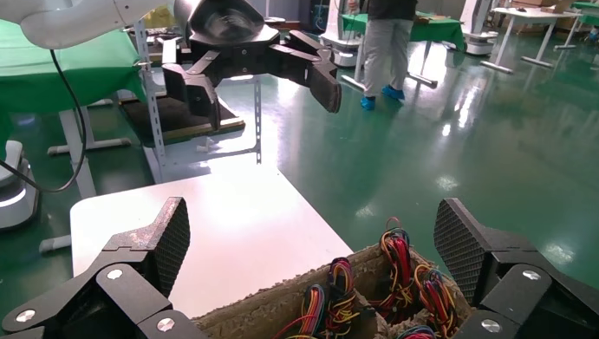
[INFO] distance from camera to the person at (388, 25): 125.0in.
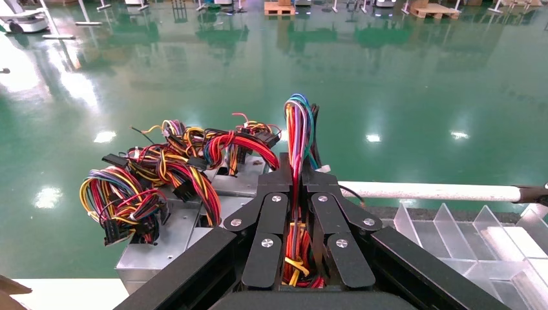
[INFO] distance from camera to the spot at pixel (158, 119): 97.7in.
